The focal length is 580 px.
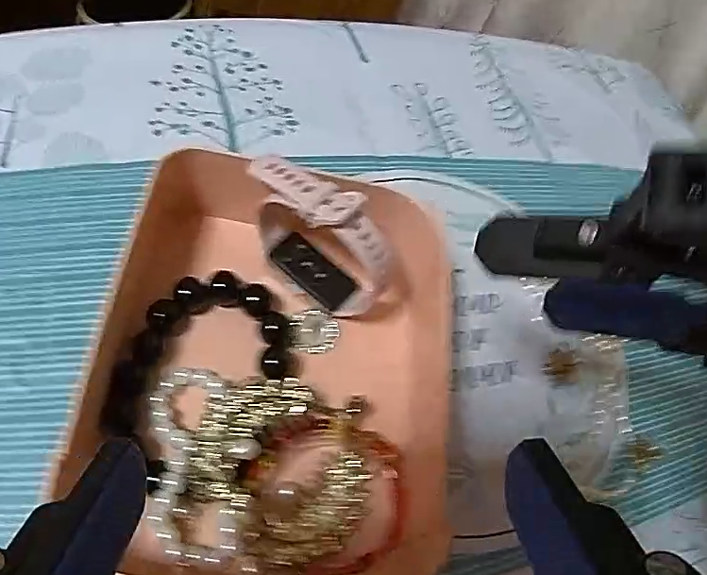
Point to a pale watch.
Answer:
[323, 225]

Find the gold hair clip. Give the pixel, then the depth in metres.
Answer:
[315, 498], 0.214 metres

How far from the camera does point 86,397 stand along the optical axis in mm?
176

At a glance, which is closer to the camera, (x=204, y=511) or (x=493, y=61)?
(x=204, y=511)

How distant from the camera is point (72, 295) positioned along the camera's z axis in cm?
23.8

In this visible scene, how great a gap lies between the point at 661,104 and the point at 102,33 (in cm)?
47.4

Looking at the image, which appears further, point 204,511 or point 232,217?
point 232,217

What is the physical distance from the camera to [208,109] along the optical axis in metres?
0.317

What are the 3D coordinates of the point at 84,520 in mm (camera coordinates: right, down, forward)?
(-43, 38, 82)

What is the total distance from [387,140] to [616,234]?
22.7cm

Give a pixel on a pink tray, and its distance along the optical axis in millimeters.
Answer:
(210, 244), 268 millimeters

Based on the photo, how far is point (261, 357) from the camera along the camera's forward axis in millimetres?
234

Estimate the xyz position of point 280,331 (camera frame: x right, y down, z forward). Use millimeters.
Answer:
(-30, 19, 243)

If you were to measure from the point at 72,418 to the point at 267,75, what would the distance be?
253mm

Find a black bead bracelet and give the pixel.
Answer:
(153, 338)

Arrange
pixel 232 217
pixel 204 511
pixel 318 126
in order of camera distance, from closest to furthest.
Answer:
pixel 204 511, pixel 232 217, pixel 318 126

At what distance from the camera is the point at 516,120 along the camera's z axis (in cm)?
38.6

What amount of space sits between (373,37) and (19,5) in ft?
3.318

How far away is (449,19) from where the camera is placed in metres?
0.825

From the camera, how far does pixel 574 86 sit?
436 mm

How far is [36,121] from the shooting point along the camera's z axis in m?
0.284
